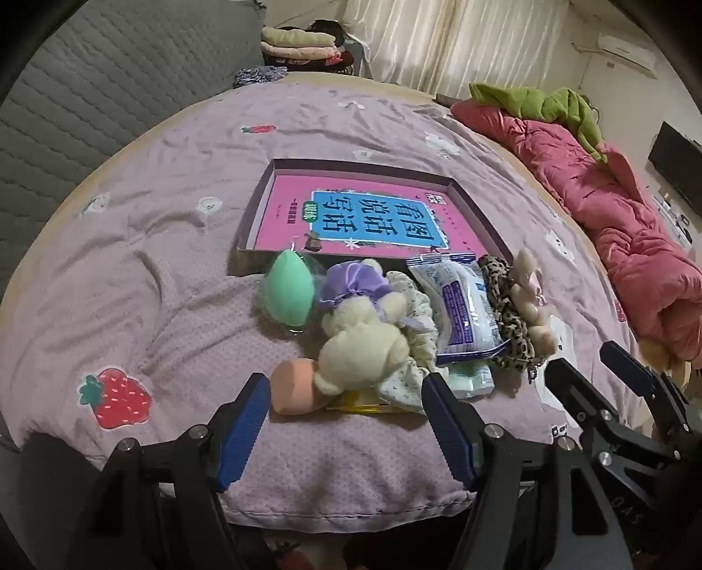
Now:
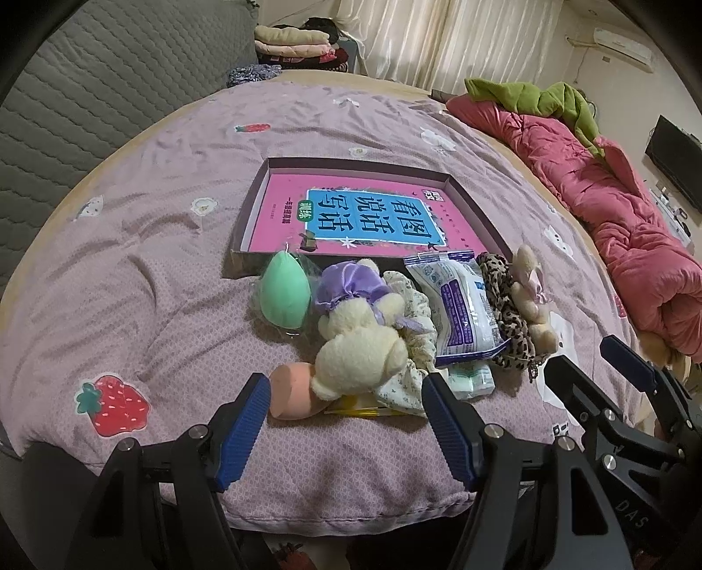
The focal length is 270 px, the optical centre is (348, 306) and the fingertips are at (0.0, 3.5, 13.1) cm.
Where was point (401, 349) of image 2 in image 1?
[403, 345]
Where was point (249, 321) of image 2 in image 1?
[254, 317]
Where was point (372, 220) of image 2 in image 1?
[376, 222]
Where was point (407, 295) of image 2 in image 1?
[409, 295]
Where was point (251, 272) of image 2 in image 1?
[256, 270]
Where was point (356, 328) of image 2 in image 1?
[358, 324]
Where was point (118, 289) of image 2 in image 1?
[123, 284]
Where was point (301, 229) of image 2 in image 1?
[306, 230]
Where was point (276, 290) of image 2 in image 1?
[281, 288]
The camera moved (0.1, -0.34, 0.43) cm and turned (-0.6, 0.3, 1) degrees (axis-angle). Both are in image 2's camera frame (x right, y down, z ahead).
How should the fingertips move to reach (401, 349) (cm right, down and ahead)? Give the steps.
Same point in image 1: (403, 345)
Lens distortion: small
Without the rotation = (403, 345) rotated by (0.6, -0.3, -1) degrees = (402, 341)
Disparity in y = 341 − 349 = -8 px, too small to triangulate
Depth by eye ≈ 15.9 cm
Right of the camera = (x − centre x) × depth / focal length = (401 − 348) × 15.9 / 270 = 3.1 cm
Down from the camera = (y − centre y) × depth / focal length = (349 − 306) × 15.9 / 270 = 2.5 cm
Offset = (right, down, depth) − fingertips = (3.1, 2.5, 15.9) − (0.0, 3.5, 13.1) = (3.1, -1.0, 2.8) cm
Is that point where the fingertips would close? no
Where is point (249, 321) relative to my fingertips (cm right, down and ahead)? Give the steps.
Same point in image 1: (254, 317)
Lens distortion: small
Without the rotation = (254, 317) rotated by (0.6, -0.3, -1) degrees = (253, 316)
Disparity in y = 316 − 321 = -5 px, too small to triangulate
Depth by eye ≈ 21.4 cm
Right of the camera ≈ -8.2 cm
Down from the camera ≈ 1.2 cm
Offset = (right, down, depth) − fingertips = (-8.2, 1.2, 21.4) − (0.0, 3.5, 13.1) = (-8.2, -2.3, 8.3) cm
Is that point where the fingertips would close? no
